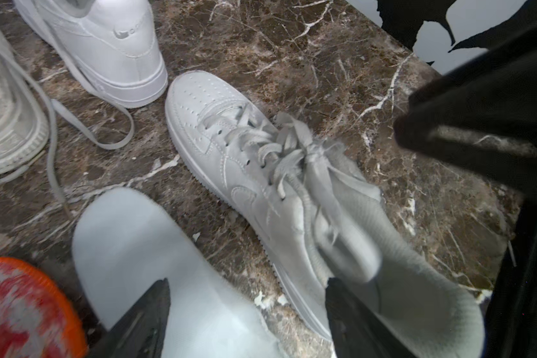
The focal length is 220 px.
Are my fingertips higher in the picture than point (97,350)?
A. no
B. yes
B
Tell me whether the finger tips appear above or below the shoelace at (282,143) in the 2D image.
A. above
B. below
B
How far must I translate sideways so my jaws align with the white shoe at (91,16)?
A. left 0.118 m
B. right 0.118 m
A
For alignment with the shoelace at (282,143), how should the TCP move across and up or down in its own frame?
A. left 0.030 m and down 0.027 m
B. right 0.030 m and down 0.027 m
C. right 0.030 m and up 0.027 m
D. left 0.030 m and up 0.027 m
C
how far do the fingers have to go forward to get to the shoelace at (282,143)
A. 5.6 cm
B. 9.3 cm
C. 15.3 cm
B
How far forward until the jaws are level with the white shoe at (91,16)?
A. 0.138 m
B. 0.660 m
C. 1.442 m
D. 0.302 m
A
